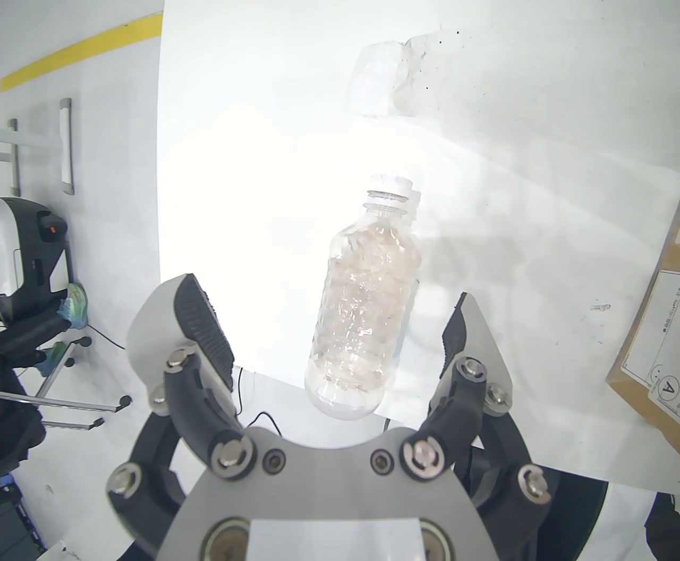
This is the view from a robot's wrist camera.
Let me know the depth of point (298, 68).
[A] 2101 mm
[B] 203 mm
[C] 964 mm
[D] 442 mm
B
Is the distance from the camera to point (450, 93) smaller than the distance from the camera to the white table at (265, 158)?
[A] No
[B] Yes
B
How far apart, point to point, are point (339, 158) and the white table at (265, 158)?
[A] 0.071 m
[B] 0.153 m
A
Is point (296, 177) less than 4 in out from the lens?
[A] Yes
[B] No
B
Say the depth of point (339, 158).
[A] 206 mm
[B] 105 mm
A
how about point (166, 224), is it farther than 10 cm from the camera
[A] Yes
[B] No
A
